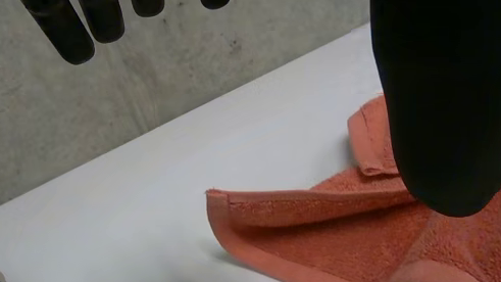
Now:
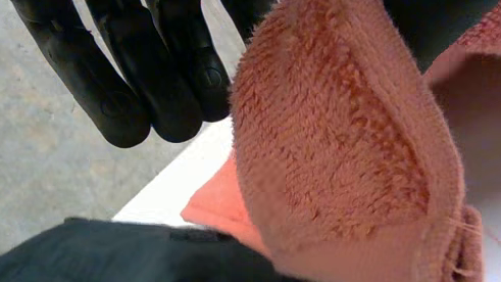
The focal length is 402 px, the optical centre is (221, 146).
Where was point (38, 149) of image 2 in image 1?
out of view
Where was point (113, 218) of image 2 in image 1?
out of view
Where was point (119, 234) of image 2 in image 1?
out of view
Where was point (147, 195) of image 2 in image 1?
out of view
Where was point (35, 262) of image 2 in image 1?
out of view
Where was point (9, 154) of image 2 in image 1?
out of view
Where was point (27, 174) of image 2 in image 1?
out of view
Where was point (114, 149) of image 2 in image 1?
out of view
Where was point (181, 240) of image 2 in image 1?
out of view
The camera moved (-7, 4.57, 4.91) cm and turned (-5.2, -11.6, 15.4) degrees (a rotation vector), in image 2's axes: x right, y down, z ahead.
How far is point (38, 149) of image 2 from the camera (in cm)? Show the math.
Match in image 1: out of view, so can't triangulate
Estimated depth ≈ 53.6 cm
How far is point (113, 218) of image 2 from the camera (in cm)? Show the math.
Match in image 1: out of view, so can't triangulate
Estimated depth ≈ 58.8 cm
